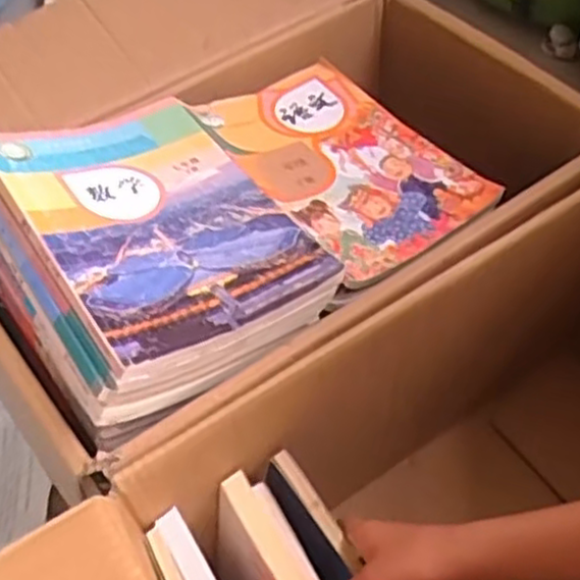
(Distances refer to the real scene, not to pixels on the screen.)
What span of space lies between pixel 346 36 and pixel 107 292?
0.456 meters

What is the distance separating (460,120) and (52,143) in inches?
17.97

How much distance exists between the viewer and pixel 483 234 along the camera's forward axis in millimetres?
601

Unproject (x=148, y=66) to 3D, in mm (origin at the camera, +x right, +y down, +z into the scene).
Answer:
(-135, -212, 725)

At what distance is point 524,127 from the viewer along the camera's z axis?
79.2 centimetres

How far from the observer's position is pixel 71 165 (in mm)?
626

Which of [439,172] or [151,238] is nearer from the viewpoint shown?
[151,238]

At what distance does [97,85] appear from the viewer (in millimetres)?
717

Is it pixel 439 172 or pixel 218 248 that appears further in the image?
pixel 439 172

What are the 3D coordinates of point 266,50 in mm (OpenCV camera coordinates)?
(-24, -245, 778)

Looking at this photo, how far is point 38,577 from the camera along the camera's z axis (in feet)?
1.426

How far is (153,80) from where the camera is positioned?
71.9 centimetres

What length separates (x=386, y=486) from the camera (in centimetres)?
77.9

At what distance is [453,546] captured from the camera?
0.457 m

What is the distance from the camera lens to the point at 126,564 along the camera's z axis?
1.455 ft

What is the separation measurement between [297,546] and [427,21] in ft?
1.790

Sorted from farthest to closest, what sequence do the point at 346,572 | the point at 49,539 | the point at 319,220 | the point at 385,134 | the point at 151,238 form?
the point at 385,134 → the point at 319,220 → the point at 151,238 → the point at 346,572 → the point at 49,539

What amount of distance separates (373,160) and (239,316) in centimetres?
25.4

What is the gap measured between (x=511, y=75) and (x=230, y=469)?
18.52 inches

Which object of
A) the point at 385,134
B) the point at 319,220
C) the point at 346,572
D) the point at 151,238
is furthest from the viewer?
the point at 385,134

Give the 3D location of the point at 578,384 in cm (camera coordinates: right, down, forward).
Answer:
(30.5, 10.0, 78.8)

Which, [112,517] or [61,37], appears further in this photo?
[61,37]

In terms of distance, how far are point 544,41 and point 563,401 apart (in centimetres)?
64.9
